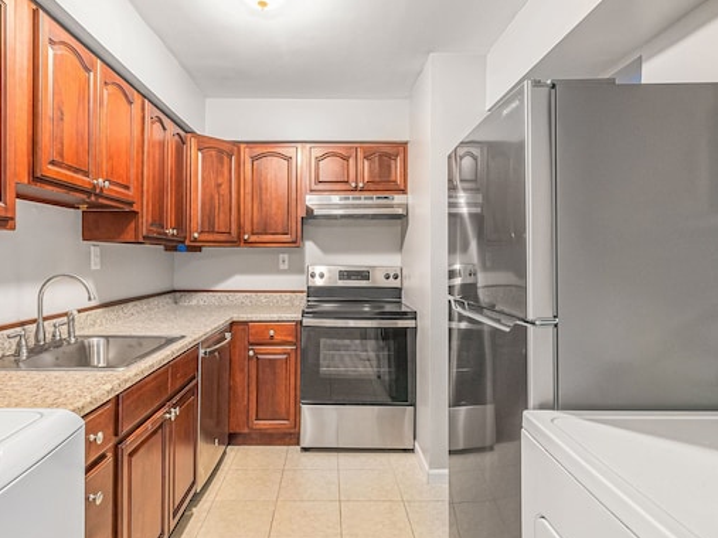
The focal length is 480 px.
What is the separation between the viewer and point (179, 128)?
3.04 meters

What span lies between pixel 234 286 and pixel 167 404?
186 cm

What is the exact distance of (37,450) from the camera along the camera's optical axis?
953 millimetres

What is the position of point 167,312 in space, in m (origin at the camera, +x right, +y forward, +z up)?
(-1.26, 3.26, -0.29)

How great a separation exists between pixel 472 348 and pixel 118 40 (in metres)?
1.95

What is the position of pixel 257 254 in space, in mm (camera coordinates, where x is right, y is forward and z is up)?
(-777, 3747, 112)

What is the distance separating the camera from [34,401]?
1268 millimetres

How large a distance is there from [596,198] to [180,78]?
266 centimetres

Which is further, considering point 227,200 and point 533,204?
point 227,200

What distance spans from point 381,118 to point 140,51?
1.71 metres

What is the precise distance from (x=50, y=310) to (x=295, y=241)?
5.17 ft

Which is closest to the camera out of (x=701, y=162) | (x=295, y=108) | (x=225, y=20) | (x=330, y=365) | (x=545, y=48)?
(x=701, y=162)

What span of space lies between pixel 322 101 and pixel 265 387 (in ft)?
6.82

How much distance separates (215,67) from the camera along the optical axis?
9.95 feet

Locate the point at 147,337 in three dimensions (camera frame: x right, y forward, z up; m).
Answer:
(-0.95, 2.23, -0.31)

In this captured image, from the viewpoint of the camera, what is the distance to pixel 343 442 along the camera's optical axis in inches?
119

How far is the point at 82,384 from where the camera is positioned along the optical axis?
4.70 ft

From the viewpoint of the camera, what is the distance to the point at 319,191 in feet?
11.3

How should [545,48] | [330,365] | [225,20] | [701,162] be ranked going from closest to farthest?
[701,162]
[545,48]
[225,20]
[330,365]

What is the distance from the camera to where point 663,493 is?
29.0 inches

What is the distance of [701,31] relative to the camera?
5.12ft

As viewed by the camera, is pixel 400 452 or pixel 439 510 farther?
pixel 400 452

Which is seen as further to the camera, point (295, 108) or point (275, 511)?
point (295, 108)
